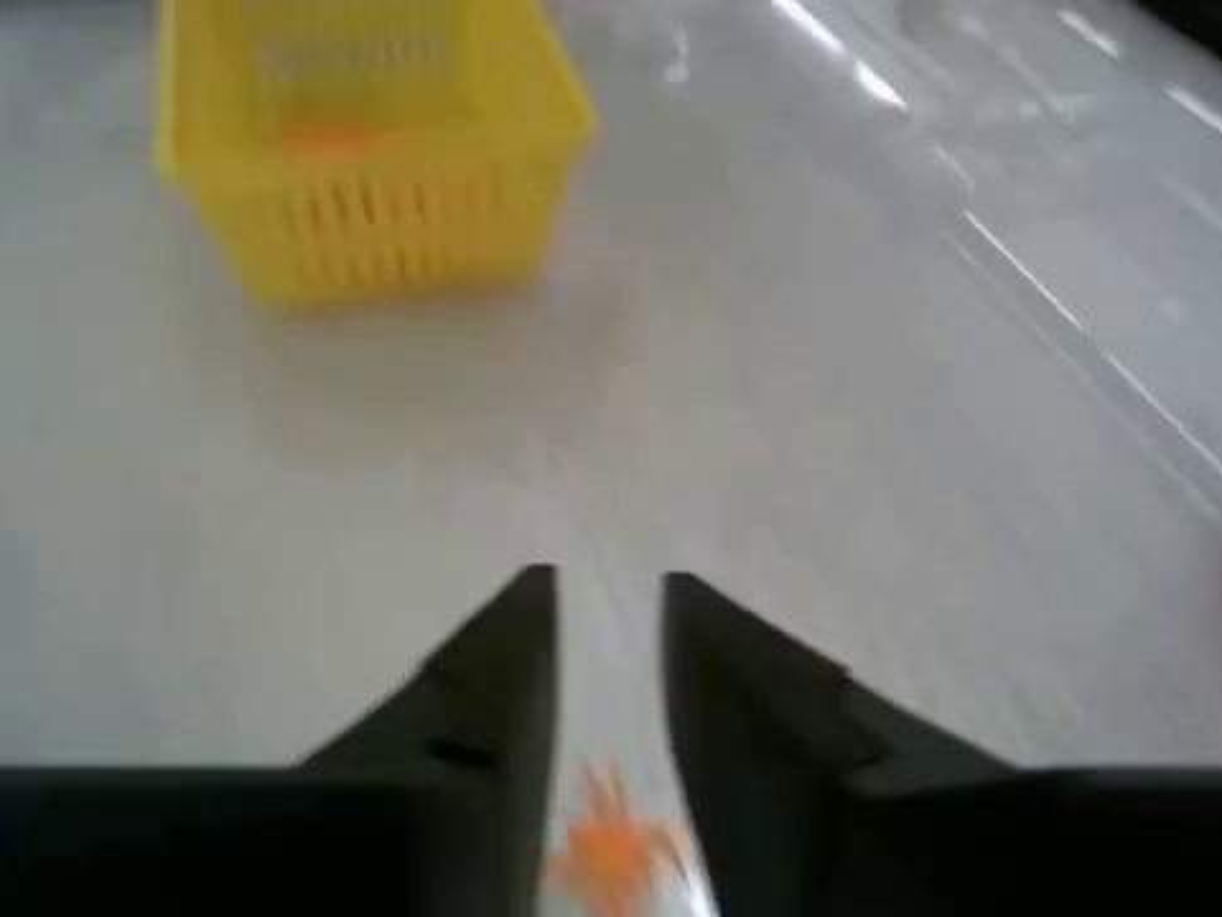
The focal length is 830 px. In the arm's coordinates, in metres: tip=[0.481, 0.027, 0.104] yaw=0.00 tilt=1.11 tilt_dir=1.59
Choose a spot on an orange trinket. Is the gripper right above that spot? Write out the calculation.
Orange trinket: pixel (609, 844)
Where the gripper would land: (601, 822)
Offset right in the image ≈ 0.002 m
Offset up in the image ≈ -0.004 m
Image right, in the arm's axes = (cos(yaw), sin(yaw)) = (cos(0.00), sin(0.00)) = (1.000, 0.000)
Image up, in the arm's axes = (-sin(yaw), cos(yaw)) = (0.000, 1.000)
Move = offset right * image right + offset up * image up = 0.002 * (1.000, 0.000) + (-0.004) * (0.000, 1.000) = (0.002, -0.004) m
New position = tip + move = (0.481, 0.027) + (0.002, -0.004) = (0.483, 0.023) m
Distance to move = sqrt(0.002^2 + (-0.004)^2) = 0.004 m
Lined up (within 0.02 m)? 0.004 < 0.02, so yes
